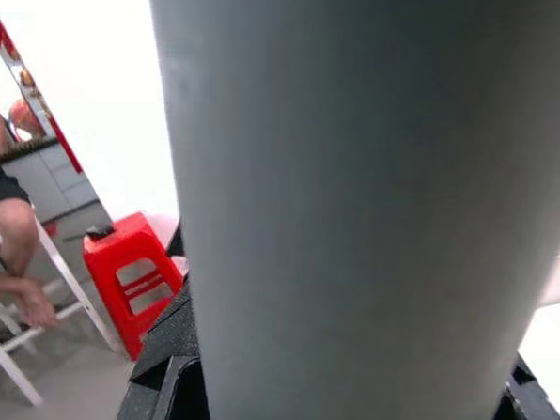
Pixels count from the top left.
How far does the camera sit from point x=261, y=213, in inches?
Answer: 2in.
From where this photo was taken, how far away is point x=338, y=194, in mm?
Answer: 42mm.
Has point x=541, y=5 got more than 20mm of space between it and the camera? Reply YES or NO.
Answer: YES.
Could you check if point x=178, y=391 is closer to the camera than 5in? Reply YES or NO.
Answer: YES.
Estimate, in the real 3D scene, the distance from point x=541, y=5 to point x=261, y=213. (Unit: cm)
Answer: 3cm.
